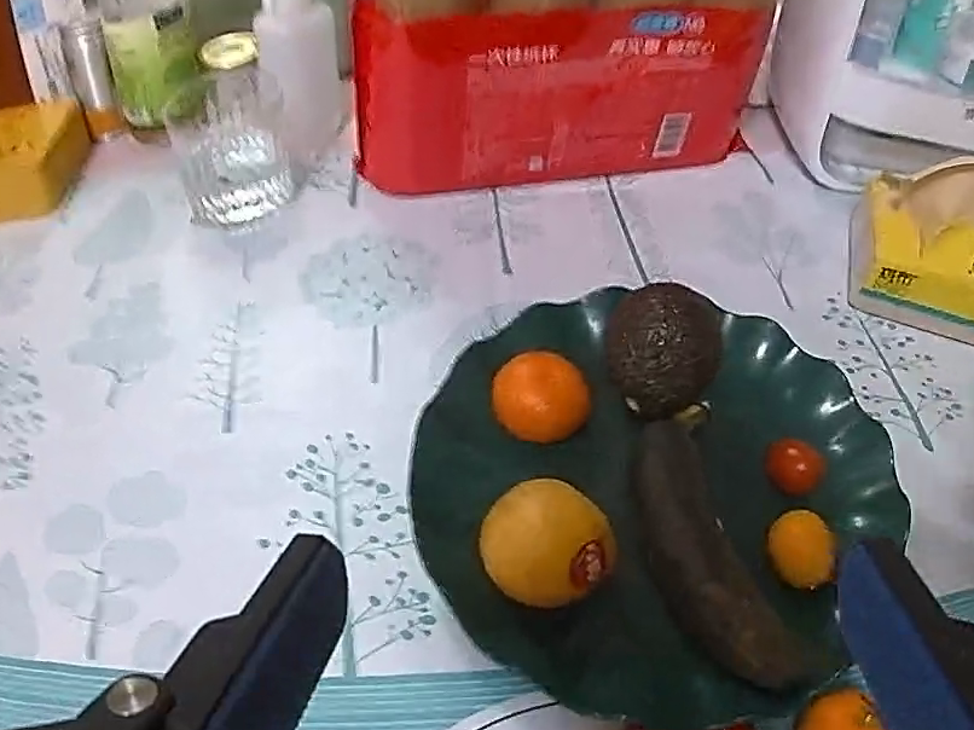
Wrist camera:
### Considering only the vertical axis of the image, is the dark rough-skinned avocado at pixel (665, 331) down or up from the small red cherry tomato at pixel (793, 462)?
Up.

### To get to the yellow tissue pack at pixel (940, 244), must the dark rough-skinned avocado move right or left in the picture?
Right.

### In the robot's view, is the dark rough-skinned avocado wider than 0.1 m?
Nope.

### Getting the small red cherry tomato at pixel (793, 462) to the yellow tissue pack means moving it which way on screen, right or left?
Right.

### To drag the small red cherry tomato at pixel (793, 462) across to the yellow tissue pack, does it go up or down in the image?
Up.

